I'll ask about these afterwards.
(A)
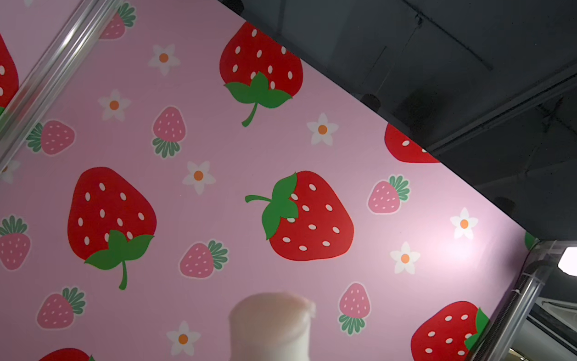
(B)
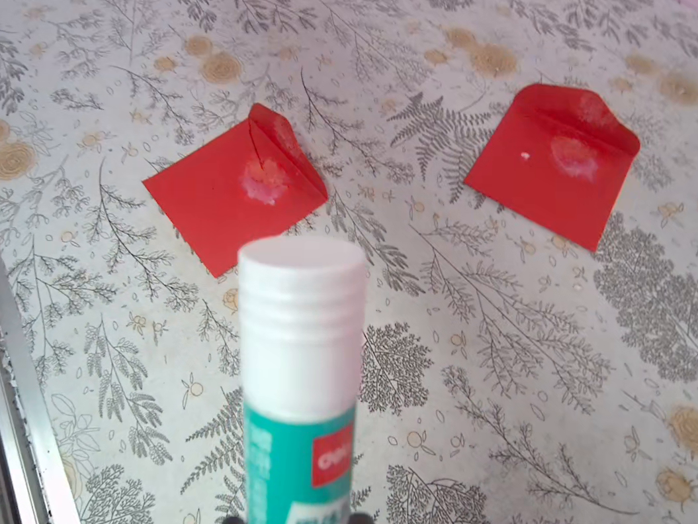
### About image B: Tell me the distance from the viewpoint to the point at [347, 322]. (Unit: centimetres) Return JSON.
{"answer_cm": 6.6}

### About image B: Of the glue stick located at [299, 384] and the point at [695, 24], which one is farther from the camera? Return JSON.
{"answer": "point at [695, 24]"}

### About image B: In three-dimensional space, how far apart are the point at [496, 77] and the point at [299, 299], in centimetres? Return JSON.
{"answer_cm": 43.8}

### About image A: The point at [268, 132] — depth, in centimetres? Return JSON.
{"answer_cm": 63.5}

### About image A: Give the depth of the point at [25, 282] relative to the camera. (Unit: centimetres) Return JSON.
{"answer_cm": 54.4}

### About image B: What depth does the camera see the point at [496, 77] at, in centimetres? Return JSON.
{"answer_cm": 44.5}

